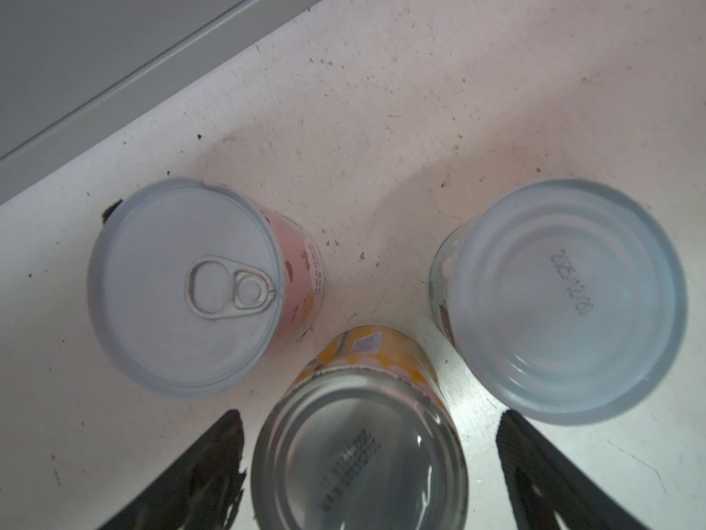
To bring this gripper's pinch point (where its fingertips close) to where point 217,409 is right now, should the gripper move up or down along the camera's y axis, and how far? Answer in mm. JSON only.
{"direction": "down", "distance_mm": 27}

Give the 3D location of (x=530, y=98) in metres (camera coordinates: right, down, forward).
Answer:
(0.096, -0.084, 0.153)

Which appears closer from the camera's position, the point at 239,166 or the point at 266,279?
the point at 266,279

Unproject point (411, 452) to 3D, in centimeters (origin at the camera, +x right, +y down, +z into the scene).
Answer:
(1.7, 5.2, 8.8)

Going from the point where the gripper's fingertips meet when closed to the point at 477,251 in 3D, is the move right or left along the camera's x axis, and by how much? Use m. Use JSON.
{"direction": "right", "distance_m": 0.037}

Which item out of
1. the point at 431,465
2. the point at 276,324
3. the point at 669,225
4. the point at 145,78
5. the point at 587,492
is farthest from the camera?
the point at 145,78

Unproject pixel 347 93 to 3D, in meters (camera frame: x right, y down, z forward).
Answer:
(-0.003, -0.091, 0.167)

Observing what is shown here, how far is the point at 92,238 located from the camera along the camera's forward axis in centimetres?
18.8

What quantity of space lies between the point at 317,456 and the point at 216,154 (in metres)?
0.159

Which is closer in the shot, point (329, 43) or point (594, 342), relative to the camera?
point (594, 342)

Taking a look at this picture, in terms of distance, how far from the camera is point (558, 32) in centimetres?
15.1

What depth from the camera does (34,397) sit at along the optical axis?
19.0cm

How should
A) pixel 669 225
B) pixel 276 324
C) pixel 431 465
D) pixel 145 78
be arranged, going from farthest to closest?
1. pixel 145 78
2. pixel 669 225
3. pixel 276 324
4. pixel 431 465

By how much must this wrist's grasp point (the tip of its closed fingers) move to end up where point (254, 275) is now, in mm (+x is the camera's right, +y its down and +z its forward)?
(-41, -46, 15)

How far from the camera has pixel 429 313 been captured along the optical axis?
158 millimetres

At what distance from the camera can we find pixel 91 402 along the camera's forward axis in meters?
0.185

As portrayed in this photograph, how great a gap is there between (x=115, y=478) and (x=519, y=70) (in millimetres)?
313

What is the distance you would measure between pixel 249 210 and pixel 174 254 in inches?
1.26

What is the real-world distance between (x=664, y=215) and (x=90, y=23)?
28.4 centimetres

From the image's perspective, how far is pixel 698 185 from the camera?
14.0 cm

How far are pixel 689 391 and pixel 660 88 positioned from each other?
14.6 centimetres

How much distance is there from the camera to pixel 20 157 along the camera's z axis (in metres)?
0.175

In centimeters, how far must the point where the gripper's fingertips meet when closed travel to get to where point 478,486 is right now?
10.3

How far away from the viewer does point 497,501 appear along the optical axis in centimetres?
15.2

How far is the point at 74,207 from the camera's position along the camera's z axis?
18.9 cm

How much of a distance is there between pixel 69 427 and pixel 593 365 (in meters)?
0.268
